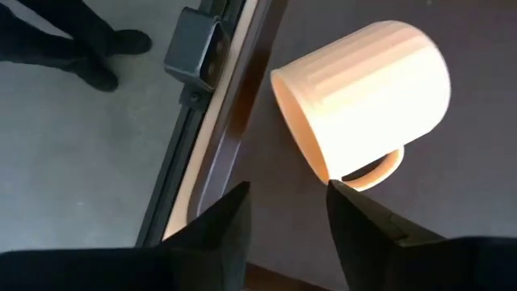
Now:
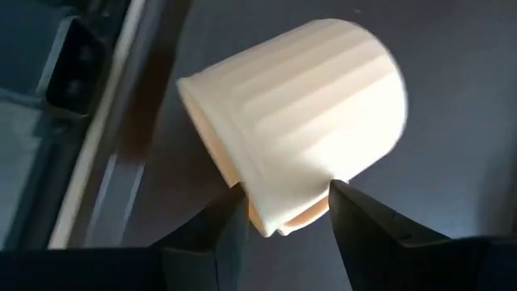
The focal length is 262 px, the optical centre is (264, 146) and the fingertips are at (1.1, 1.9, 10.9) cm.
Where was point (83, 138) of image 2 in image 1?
[208, 106]
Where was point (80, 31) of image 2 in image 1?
[218, 32]
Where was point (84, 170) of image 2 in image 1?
[207, 134]
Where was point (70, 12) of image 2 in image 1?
[216, 19]
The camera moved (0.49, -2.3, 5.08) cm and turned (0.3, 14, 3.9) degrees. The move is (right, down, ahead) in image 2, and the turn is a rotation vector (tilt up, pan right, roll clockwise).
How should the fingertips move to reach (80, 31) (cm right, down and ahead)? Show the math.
Same point in image 1: (218, 32)
Lens distortion: small
With the camera's turn undone = (218, 32) rotated by (-0.3, -14, -3.9) degrees = (139, 30)
Parallax in x = 139 - 80 = 59 px
Pixels from centre = 139 - 264 = -125 px
Depth = (focal length * move right - pixels from centre * move ahead) / parallax = (262 * 0.49 - (-125) * 5.08) / 59 = (128.38 - (-635)) / 59 = 763.38 / 59 = 12.9 cm
Right of the camera = (x - centre x) * depth / focal length = (80 - 264) * 12.9 / 262 = -9.1 cm
Down from the camera = (y - centre y) * depth / focal length = (31 - 146) * 12.9 / 262 = -5.7 cm
Offset = (right, down, depth) - fingertips = (-9.1, -5.7, 12.9) - (1.1, 1.9, 10.9) = (-10.2, -7.6, 2.0) cm
Would closing now pinch that exact spot? no
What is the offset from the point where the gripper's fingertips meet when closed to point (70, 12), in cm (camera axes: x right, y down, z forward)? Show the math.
Same point in image 1: (216, 19)
Lens distortion: small
With the camera's turn undone = (216, 19) rotated by (-0.3, -14, -3.9) degrees = (136, 16)
Parallax in x = 136 - 70 = 66 px
Pixels from centre = 136 - 264 = -128 px
Depth = (focal length * move right - pixels from centre * move ahead) / parallax = (262 * 0.49 - (-128) * 5.08) / 66 = (128.38 - (-650.24)) / 66 = 778.62 / 66 = 11.8 cm
Right of the camera: about -8.9 cm
Down from the camera: about -6.1 cm
Offset = (right, down, depth) - fingertips = (-8.9, -6.1, 11.8) - (1.1, 1.9, 10.9) = (-10.0, -8.0, 0.9) cm
Would closing now pinch that exact spot? no
